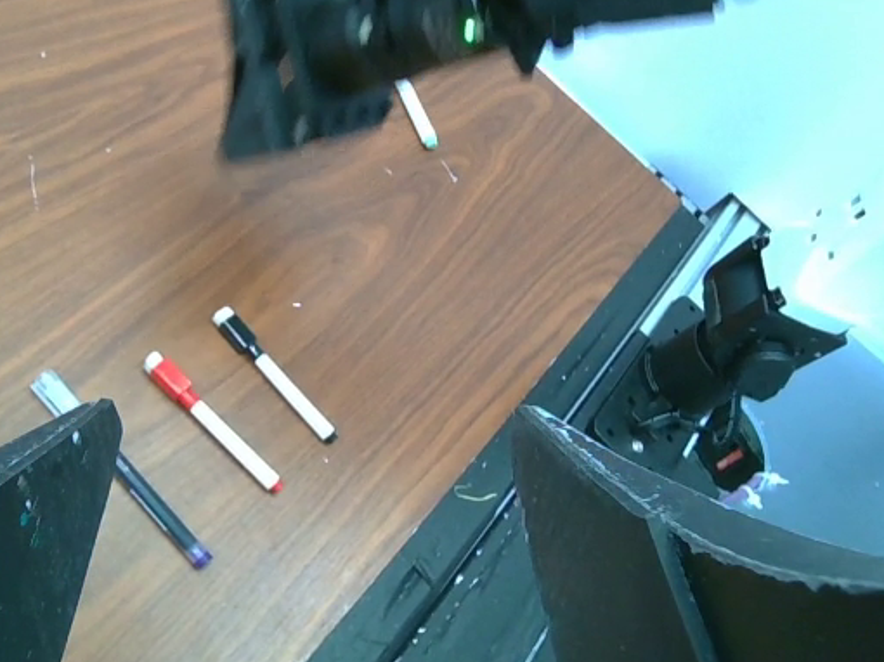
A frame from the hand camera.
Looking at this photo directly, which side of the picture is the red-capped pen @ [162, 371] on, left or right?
left
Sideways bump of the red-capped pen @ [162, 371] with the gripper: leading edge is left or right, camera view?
left
